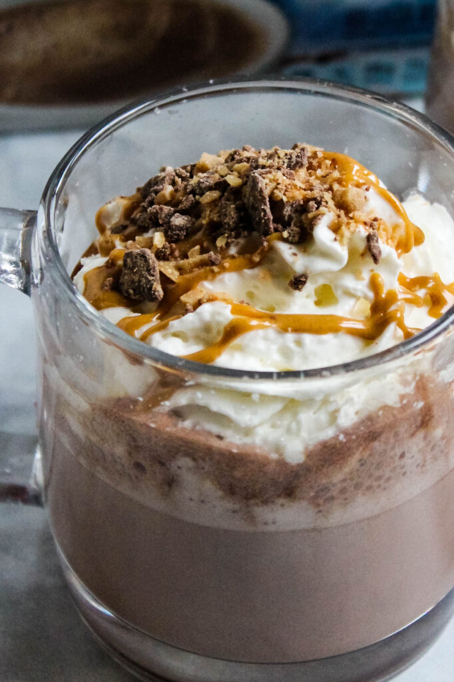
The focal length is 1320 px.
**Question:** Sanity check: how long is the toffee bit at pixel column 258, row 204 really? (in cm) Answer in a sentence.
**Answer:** Lengthwise, the toffee bit at pixel column 258, row 204 comes in at around 1.2 centimetres.

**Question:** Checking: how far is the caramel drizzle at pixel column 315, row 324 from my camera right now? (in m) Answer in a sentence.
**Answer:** The caramel drizzle at pixel column 315, row 324 has a depth from the camera of 0.236 metres.

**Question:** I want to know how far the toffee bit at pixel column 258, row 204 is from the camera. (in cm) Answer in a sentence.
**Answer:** The toffee bit at pixel column 258, row 204 appears at a camera distance of 24.7 centimetres.

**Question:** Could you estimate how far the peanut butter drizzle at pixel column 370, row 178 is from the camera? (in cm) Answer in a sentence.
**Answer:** The estimated depth of the peanut butter drizzle at pixel column 370, row 178 from the camera is 26.2 centimetres.

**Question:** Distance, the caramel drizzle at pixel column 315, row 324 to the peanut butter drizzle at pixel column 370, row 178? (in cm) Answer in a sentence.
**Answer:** The estimated distance from the peanut butter drizzle at pixel column 370, row 178 to the caramel drizzle at pixel column 315, row 324 is 4.1 centimetres.

